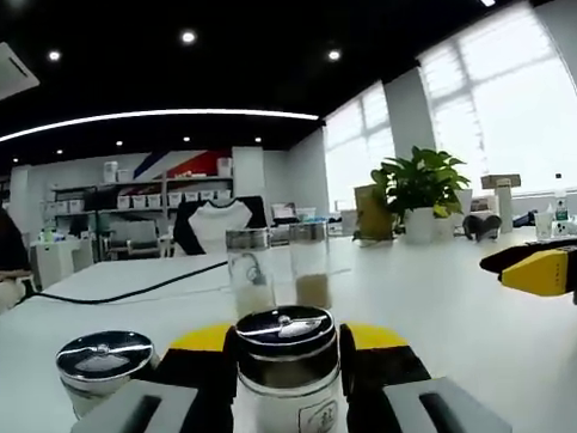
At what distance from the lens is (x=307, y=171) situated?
5.18 metres

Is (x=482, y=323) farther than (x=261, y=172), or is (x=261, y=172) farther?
(x=261, y=172)

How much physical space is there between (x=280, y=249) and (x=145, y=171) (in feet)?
15.76

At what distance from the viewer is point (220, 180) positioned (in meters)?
5.08

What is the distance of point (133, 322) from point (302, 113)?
4.40 metres

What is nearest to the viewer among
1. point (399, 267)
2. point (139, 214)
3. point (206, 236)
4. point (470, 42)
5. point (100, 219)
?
point (399, 267)

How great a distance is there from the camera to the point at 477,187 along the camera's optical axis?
6.286ft

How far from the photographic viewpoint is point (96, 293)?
39.9 cm

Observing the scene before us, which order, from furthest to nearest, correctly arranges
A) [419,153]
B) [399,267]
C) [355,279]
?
[419,153] → [399,267] → [355,279]

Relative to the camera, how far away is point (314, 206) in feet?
16.37

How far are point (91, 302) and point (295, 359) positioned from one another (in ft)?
1.48

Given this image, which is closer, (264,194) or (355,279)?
(355,279)

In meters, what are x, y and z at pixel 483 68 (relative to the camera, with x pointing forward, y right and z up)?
(1.551, 1.879, 1.423)

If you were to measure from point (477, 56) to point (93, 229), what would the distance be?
17.095ft

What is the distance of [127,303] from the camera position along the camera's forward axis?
1.195 feet

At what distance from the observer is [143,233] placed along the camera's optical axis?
414.1 centimetres

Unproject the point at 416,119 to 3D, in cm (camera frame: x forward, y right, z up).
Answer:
(248.5, 147.9, 112.7)

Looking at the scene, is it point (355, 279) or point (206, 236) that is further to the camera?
point (206, 236)

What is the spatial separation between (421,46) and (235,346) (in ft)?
10.86

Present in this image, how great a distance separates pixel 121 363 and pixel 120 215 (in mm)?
5399

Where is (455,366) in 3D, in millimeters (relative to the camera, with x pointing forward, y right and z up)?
(146, 138, -125)

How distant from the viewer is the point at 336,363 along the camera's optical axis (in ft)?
0.30

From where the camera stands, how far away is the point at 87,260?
2.89 m
